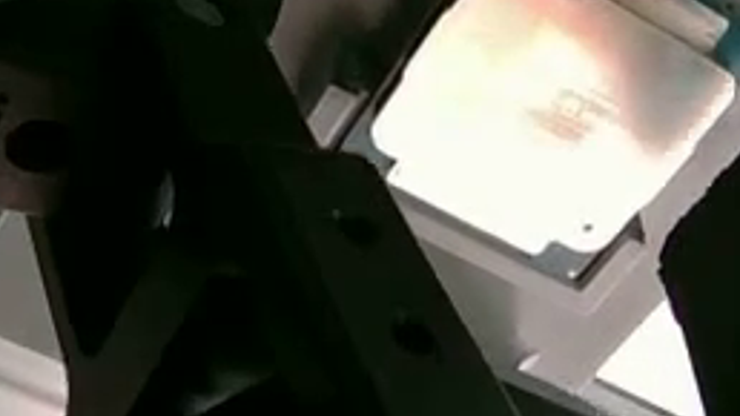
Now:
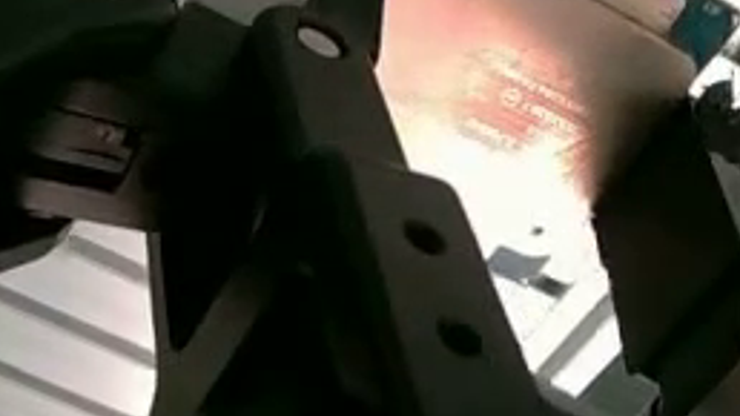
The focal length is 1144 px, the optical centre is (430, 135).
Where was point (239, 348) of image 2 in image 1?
on the gripper
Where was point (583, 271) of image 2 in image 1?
out of view
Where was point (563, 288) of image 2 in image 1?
out of view
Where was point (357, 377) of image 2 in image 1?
on the gripper
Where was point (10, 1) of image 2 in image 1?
on the gripper
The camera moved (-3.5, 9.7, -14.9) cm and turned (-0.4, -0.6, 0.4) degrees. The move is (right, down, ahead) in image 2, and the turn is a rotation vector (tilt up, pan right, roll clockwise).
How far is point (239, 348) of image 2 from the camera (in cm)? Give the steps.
Same point in image 1: it moves with the camera, so can't triangulate
Estimated depth ≈ 9.0 cm
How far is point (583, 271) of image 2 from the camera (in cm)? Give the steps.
Same point in image 1: out of view, so can't triangulate
Estimated depth ≈ 43.9 cm
